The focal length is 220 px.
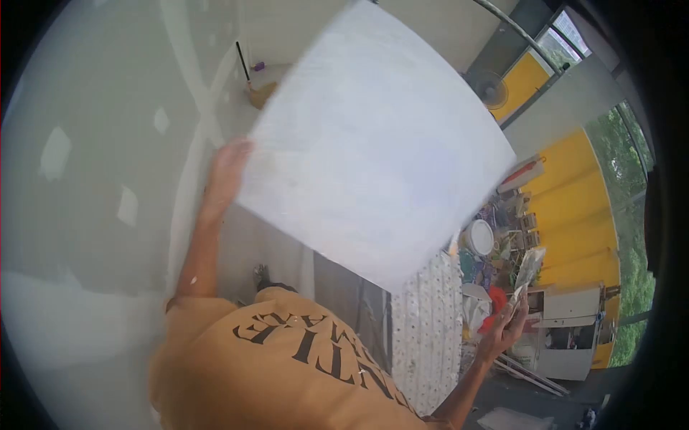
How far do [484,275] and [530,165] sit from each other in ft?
3.789

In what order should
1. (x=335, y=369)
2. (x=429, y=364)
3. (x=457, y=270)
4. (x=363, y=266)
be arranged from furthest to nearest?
(x=457, y=270) → (x=429, y=364) → (x=363, y=266) → (x=335, y=369)

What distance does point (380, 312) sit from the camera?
0.746 metres

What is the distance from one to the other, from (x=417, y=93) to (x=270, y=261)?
146.6 cm

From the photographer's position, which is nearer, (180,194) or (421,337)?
(421,337)

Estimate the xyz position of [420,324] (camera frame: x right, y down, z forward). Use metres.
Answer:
(0.383, 0.409, 0.752)

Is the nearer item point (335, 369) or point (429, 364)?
point (335, 369)

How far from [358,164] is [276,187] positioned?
5.53 inches

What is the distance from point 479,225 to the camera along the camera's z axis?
1356 mm

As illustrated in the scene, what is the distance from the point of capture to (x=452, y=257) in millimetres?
844

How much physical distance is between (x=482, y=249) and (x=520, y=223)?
634 mm

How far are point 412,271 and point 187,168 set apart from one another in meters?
1.063

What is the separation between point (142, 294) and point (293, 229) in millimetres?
908

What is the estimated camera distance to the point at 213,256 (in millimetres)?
370

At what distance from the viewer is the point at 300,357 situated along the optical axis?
245 millimetres

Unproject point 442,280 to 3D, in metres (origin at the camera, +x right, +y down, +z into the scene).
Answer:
(0.497, 0.246, 0.815)

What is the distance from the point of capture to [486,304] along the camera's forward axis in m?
1.246

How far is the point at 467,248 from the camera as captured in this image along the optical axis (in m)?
1.366

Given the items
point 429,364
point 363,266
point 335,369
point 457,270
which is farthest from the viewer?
point 457,270

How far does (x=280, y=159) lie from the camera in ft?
1.111

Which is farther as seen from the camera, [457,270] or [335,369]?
[457,270]

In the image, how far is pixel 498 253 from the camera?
5.023 feet

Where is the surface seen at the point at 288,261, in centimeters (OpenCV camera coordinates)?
(-25.7, 27.2, 151.4)
